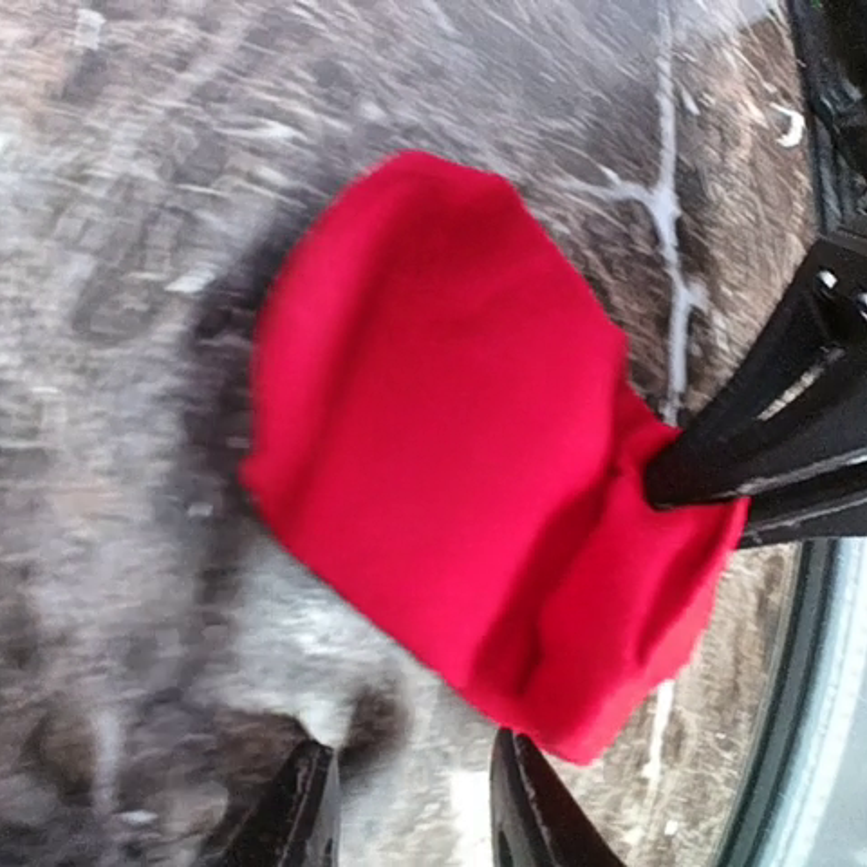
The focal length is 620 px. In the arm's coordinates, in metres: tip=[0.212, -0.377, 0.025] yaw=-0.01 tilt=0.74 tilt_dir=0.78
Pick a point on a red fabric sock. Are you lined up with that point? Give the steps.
Red fabric sock: pixel (457, 441)
Going straight down, the gripper lands at: (372, 734)
Offset right in the image ≈ 0.014 m
Offset up in the image ≈ 0.052 m
Image right, in the arm's axes = (cos(yaw), sin(yaw)) = (cos(-0.01), sin(-0.01)) = (1.000, -0.010)
Image up, in the arm's axes = (-sin(yaw), cos(yaw)) = (0.010, 1.000)
Move = offset right × image right + offset up × image up = 0.014 × (1.000, -0.010) + 0.052 × (0.010, 1.000) = (0.015, 0.052) m
New position = tip + move = (0.212, -0.377) + (0.015, 0.052) = (0.227, -0.325) m
Length of the move = √(0.015² + 0.052²) = 0.054 m
Lined up (within 0.02 m)? 0.054 ≥ 0.02, so no
